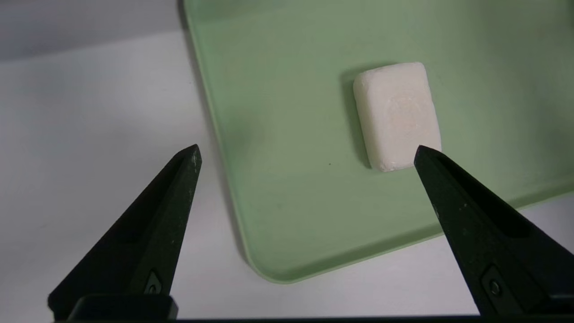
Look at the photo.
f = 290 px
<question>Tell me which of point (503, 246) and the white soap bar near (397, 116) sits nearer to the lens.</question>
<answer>Point (503, 246), it seems.</answer>
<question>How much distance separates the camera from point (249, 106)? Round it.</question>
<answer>25 cm or so.</answer>
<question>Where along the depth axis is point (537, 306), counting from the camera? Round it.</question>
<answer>Point (537, 306) sits about 6 cm away.</answer>
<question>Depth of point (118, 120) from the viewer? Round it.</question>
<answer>About 23 cm.</answer>
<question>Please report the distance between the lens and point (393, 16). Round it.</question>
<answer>Close to 27 cm.</answer>
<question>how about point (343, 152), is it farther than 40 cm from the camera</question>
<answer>No</answer>
